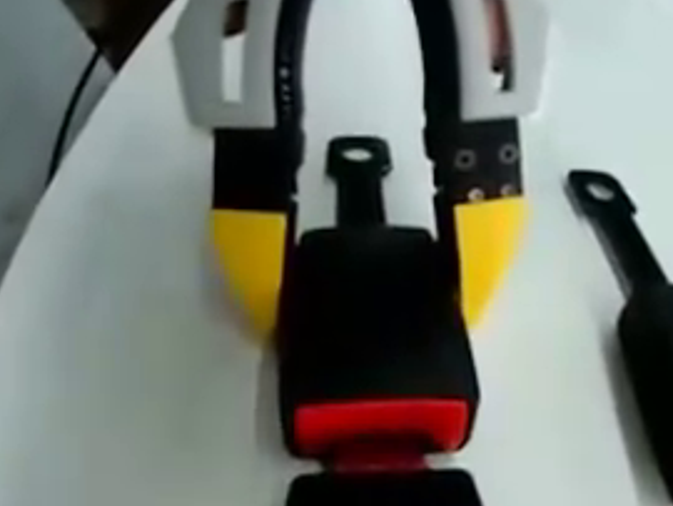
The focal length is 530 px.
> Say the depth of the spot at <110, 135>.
260 millimetres.
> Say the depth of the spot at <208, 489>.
133 millimetres.
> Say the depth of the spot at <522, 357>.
162 millimetres.
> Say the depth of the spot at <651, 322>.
145 millimetres.
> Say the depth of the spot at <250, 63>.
128 millimetres.
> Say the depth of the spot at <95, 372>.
160 millimetres.
